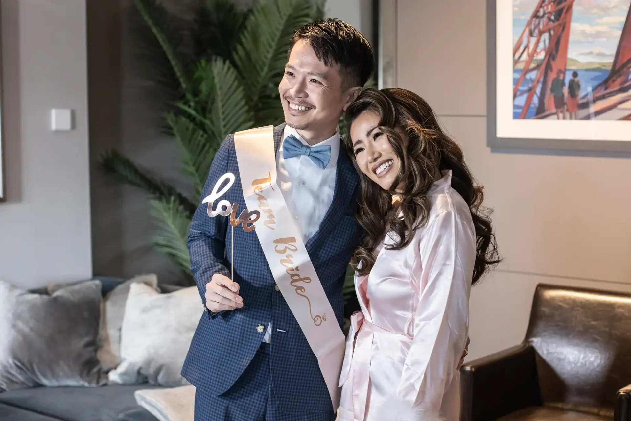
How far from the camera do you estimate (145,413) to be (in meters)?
2.78

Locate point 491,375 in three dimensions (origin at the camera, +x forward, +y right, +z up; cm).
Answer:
(256, 63, -59)

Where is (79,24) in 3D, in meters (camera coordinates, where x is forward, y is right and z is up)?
(3.33, -1.09, 0.86)

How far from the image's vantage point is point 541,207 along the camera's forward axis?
125 inches

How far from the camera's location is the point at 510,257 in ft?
10.8

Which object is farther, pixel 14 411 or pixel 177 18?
pixel 177 18

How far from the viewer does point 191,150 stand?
11.3 feet

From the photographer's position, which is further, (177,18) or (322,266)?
(177,18)

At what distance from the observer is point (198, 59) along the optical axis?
152 inches

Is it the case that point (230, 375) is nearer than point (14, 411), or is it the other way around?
point (230, 375)

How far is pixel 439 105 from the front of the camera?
3.42m

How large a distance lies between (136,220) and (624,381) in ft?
8.37

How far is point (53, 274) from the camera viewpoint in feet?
10.9

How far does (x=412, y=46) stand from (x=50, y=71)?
1.70m

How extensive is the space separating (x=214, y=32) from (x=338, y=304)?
2.40 metres

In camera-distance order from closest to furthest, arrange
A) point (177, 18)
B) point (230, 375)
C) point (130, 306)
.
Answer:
1. point (230, 375)
2. point (130, 306)
3. point (177, 18)

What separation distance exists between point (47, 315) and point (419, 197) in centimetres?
206

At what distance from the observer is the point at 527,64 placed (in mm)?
3145

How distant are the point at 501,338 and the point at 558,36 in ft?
4.53

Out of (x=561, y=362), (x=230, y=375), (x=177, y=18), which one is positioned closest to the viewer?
(x=230, y=375)

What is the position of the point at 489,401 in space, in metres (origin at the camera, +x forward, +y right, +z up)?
(2.54, 0.61, -0.68)

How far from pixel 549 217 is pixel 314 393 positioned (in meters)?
1.84

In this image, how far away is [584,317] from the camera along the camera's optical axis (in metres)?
2.70
